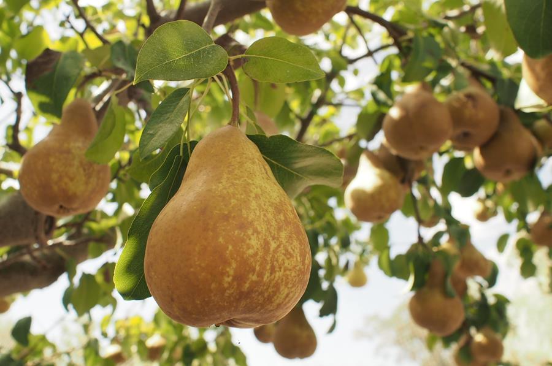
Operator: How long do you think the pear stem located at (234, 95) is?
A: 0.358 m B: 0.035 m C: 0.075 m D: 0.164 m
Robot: B: 0.035 m
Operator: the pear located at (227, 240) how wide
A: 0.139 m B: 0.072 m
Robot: B: 0.072 m
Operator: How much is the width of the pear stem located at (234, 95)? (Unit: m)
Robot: 0.004 m
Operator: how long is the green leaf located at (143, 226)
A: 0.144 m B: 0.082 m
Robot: B: 0.082 m
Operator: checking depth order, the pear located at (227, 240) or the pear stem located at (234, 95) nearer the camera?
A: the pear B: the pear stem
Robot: A: the pear
